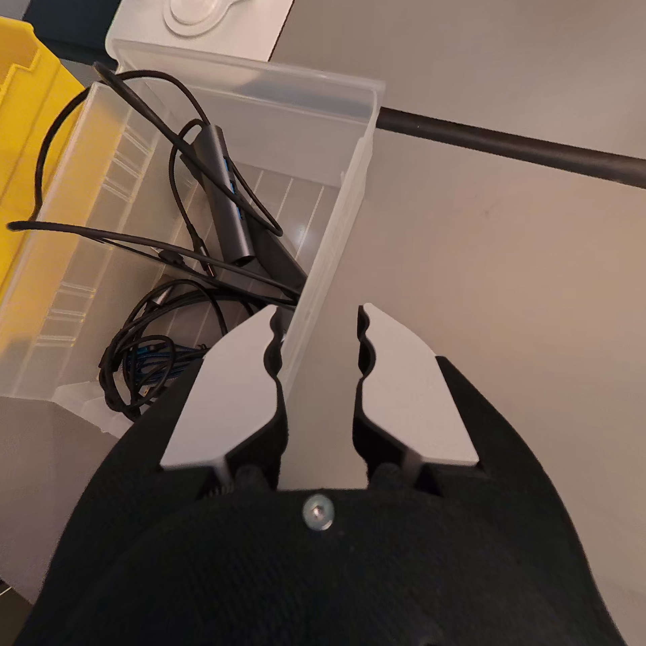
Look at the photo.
shallower of pixel <637, 460> and pixel <59, 514> = pixel <637, 460>
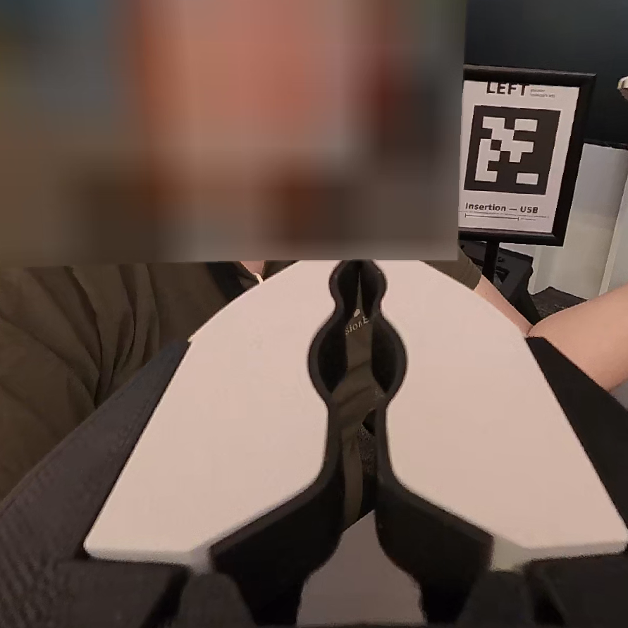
shallower of pixel <455, 544> and pixel <283, 612> = pixel <455, 544>
